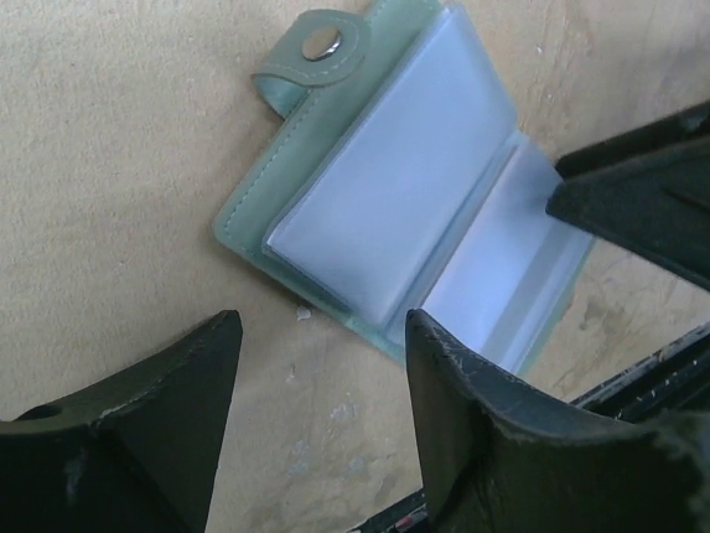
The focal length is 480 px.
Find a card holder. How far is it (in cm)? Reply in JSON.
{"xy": [398, 191], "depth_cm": 15.7}
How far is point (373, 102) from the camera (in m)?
0.146
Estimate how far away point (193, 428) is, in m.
0.100
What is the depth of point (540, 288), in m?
0.204
